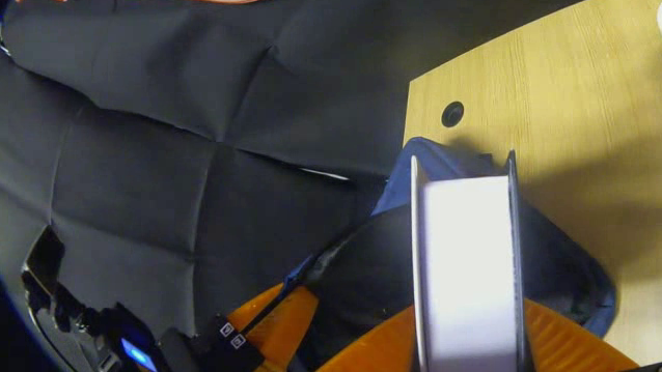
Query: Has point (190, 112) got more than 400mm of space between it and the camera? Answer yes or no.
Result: yes
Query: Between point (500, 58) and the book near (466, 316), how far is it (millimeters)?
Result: 567
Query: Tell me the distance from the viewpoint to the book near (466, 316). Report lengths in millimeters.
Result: 103
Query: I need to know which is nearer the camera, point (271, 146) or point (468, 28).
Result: point (468, 28)
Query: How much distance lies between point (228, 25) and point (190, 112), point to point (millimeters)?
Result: 202
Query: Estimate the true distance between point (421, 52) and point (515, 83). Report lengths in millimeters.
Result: 200
